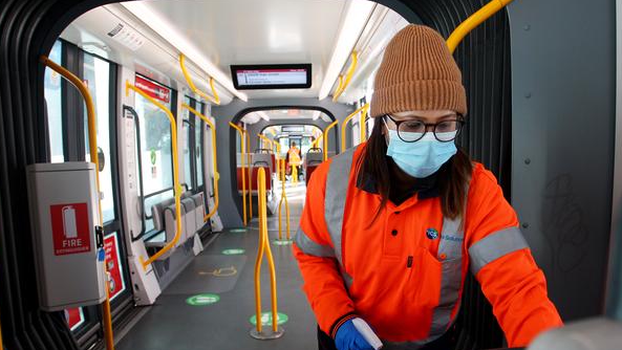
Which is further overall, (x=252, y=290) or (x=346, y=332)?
(x=252, y=290)

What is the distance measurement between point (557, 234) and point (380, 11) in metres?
2.09

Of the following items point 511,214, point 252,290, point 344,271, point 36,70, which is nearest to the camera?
point 511,214

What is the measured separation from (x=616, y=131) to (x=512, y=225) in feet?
1.68

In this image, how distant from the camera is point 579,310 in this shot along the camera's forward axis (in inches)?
55.2

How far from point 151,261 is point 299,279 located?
1.83 meters

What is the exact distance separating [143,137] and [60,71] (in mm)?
3458

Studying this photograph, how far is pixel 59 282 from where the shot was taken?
84.1 inches

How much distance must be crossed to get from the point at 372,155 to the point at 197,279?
451 centimetres

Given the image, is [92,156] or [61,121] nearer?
[92,156]

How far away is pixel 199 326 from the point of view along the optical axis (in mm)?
3830

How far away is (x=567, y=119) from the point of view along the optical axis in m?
1.32

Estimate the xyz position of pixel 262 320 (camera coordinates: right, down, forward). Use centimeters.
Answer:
(-49, 148, 394)

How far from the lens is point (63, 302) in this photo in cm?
216

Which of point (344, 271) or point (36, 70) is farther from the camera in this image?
point (36, 70)

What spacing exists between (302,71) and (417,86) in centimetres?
399

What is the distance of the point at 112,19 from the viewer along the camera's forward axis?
9.21 ft

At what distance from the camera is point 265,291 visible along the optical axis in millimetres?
4697

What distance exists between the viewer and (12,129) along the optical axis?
1912 millimetres

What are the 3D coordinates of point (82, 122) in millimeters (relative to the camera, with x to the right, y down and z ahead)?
(-2158, -500, 3634)

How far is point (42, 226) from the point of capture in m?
2.09

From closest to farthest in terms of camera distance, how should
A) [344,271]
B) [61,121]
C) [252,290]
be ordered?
1. [344,271]
2. [61,121]
3. [252,290]

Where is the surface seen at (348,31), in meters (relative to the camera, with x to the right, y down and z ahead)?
(0.34, -1.28, 3.43)
